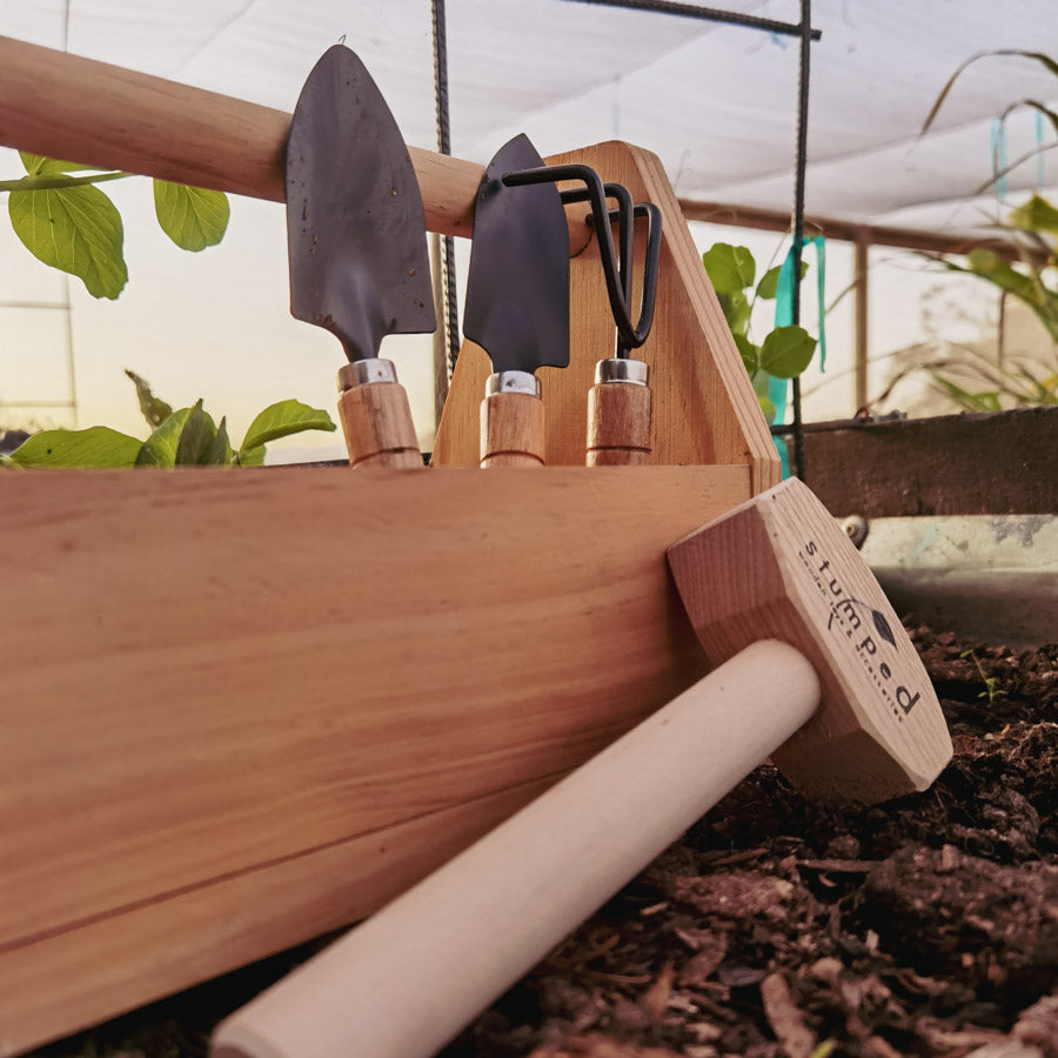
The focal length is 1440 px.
Query: As seen in the photo, which lies farther from the camera: the surface at x=340, y=516 or the garden trowel seen at x=356, y=249?
Result: the garden trowel seen at x=356, y=249
Query: In the actual world, the garden trowel seen at x=356, y=249 is how far from the second trowel blade seen at x=520, y=267?
Result: 9.1 centimetres
Query: Q: distance between the surface at x=903, y=774 and the surface at x=915, y=696?
Result: 3.7 centimetres
Query: Which is farther from the spot the photo was taken from, the surface at x=69, y=856 or the surface at x=915, y=696?
Result: the surface at x=915, y=696
Query: What's the z-distance of the second trowel blade seen at x=520, y=267 from the camera?
Result: 70.6 centimetres
